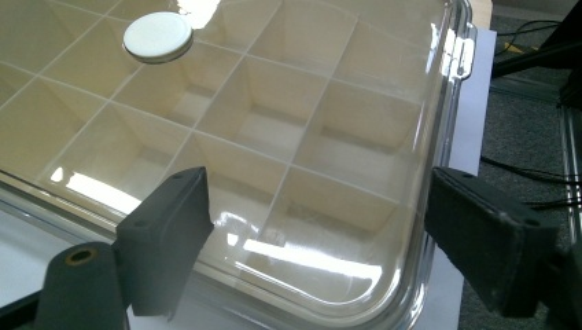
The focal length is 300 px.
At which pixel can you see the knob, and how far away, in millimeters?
(157, 36), 150 millimeters

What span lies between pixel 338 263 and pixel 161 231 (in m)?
0.125

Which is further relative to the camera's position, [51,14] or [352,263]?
[51,14]

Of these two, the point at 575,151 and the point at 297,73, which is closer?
the point at 297,73

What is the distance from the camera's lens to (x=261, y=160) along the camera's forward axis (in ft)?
0.506

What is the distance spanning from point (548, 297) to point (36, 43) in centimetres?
31.3

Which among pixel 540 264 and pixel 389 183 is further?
pixel 389 183

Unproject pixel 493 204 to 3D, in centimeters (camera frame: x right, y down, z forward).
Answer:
(4.8, 0.9, 7.0)

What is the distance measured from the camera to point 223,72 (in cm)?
21.1

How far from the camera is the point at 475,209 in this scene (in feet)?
0.237

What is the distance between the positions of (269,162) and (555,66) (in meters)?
1.264

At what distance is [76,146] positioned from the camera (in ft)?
0.527

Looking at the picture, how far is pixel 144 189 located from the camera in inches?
7.61

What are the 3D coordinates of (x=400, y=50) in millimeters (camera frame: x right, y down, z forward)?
(79, -82, 214)

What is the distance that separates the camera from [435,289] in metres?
0.165

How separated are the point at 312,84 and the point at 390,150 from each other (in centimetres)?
7.0

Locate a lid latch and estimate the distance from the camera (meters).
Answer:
(468, 57), 0.143 meters

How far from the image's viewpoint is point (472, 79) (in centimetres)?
23.8

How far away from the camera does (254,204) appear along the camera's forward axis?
18.6 centimetres
